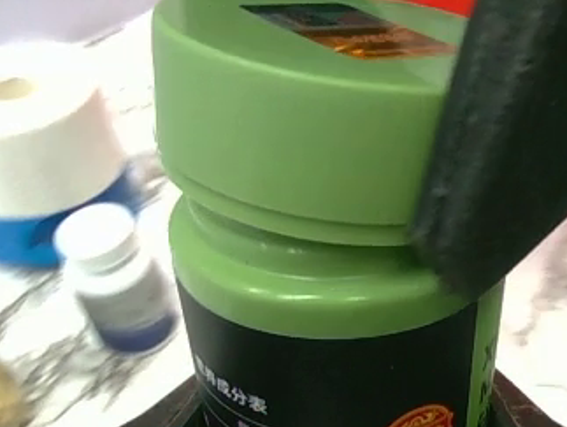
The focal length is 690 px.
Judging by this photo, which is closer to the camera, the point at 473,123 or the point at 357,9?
the point at 473,123

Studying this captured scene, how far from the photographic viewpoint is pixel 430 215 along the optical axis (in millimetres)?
71

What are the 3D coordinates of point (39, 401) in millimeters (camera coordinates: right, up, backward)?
(-141, -110, -413)

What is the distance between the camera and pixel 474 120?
0.216 ft

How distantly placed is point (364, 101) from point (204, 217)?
1.15 inches

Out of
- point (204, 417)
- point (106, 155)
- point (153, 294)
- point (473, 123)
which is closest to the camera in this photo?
point (473, 123)

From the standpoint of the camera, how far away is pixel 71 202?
46.2 centimetres

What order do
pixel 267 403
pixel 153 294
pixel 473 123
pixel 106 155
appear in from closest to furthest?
1. pixel 473 123
2. pixel 267 403
3. pixel 153 294
4. pixel 106 155

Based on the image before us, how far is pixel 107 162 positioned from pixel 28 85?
64 mm

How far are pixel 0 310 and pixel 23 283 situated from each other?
0.02 m

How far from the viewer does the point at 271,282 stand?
8.4 cm

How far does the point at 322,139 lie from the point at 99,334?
1.218ft

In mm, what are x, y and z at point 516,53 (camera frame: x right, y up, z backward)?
(21, 14, -61)

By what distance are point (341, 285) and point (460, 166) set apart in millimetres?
22

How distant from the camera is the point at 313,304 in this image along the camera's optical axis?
0.08 meters

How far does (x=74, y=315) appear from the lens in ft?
1.50

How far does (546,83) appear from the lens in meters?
0.06

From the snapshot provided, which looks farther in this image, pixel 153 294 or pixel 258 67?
pixel 153 294

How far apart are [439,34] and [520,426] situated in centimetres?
5.8

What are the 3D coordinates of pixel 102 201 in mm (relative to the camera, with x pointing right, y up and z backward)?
(-117, 7, -477)

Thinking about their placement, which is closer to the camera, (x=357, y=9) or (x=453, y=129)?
(x=453, y=129)

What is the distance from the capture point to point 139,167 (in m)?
0.56

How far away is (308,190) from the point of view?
75 millimetres
